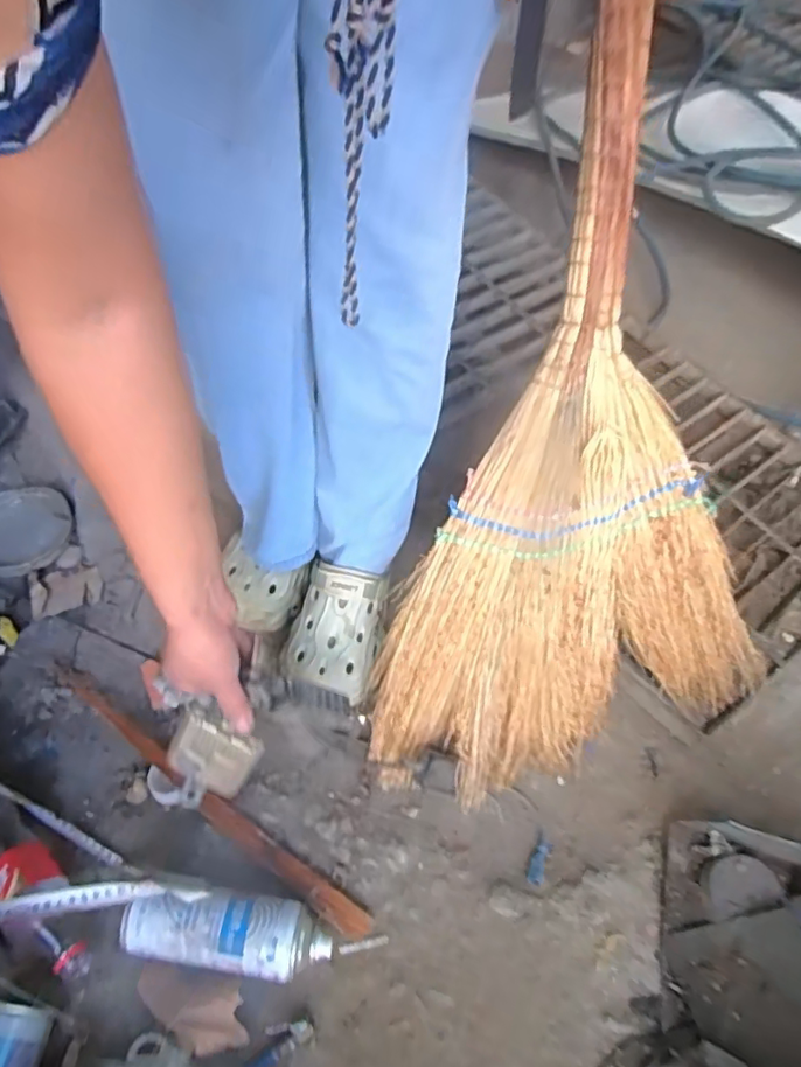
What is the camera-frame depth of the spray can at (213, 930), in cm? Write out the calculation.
Edge pixels: (123, 915), (333, 950)
Physical size parallel to the image plane ≈ 19.3 cm
Apparent size = √((333 − 123)² + (950 − 915)²) = 213 px
Focal length ≈ 670 px
Distance = focal length × physical size ÷ apparent size = 670 × 19.3 ÷ 213 = 60.7 cm
